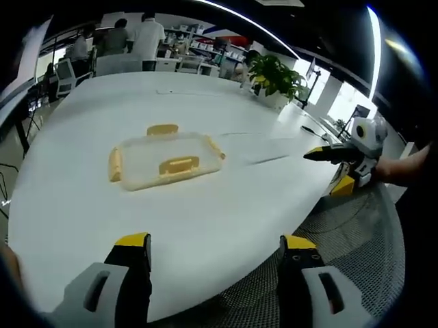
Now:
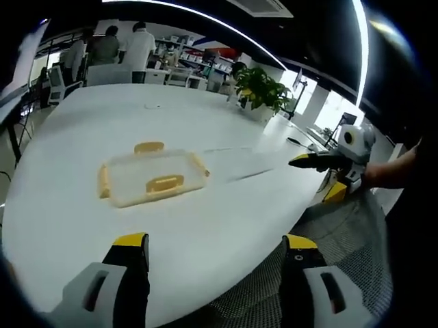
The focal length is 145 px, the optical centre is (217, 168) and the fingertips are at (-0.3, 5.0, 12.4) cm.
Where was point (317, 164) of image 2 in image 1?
[331, 157]
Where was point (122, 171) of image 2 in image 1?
[135, 153]
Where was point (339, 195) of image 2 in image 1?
[346, 188]
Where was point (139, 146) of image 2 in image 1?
[152, 128]
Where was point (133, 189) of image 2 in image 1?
[146, 171]
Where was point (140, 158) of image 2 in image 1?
[153, 141]
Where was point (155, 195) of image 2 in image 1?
[169, 177]
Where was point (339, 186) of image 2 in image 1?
[347, 180]
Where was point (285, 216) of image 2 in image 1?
[298, 205]
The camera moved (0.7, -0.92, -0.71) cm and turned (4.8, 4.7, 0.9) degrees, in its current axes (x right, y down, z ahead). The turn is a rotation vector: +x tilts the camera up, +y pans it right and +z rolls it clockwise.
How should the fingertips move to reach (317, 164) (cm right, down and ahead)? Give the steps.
Match in image 1: (331, 157)
Lens distortion: too large to triangulate
Depth ~ 25.4 cm
Right of the camera ~ 21.4 cm
Down from the camera ~ -1.0 cm
From the fingertips = (right, down, depth) - fingertips = (21.4, -1.0, 25.4) - (-0.3, 5.0, 12.4) = (21.7, -6.0, 13.0) cm
Between the fingers? no
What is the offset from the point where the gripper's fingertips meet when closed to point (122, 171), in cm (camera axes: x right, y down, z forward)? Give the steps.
Match in image 1: (135, 153)
Lens distortion: too large to triangulate
Depth ~ 21.6 cm
Right of the camera ~ -16.5 cm
Down from the camera ~ 0.5 cm
From the fingertips = (right, down, depth) - fingertips = (-16.5, 0.5, 21.6) - (-0.3, 5.0, 12.4) = (-16.2, -4.5, 9.2) cm
Between the fingers? no
